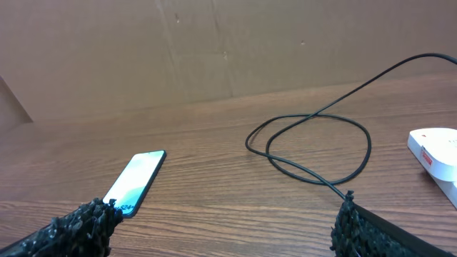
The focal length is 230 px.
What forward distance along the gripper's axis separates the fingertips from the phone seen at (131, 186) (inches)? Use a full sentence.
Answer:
Counting only the direction the gripper points, the phone seen at (131, 186) is ahead of the jaw tips by 9.8 in.
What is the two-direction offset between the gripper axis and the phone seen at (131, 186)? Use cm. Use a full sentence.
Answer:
The alignment correction needed for the phone seen at (131, 186) in the tool frame is 16.7 cm left and 18.8 cm down.
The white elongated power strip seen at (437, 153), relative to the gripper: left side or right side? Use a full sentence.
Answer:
The side of the gripper that the white elongated power strip seen at (437, 153) is on is the right.
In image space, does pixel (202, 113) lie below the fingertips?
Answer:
No.
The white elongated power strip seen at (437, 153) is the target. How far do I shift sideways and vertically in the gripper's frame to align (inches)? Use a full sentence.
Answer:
The in-plane displacement from the gripper axis to the white elongated power strip seen at (437, 153) amounts to 9.3 in right and 2.5 in down.
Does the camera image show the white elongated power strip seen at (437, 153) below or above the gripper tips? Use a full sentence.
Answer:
The white elongated power strip seen at (437, 153) appears above the gripper tips in the camera image.
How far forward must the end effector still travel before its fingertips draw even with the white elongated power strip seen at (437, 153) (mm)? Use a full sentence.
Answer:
The forward distance from the fingertips along the gripper's axis to the white elongated power strip seen at (437, 153) is 152 mm.
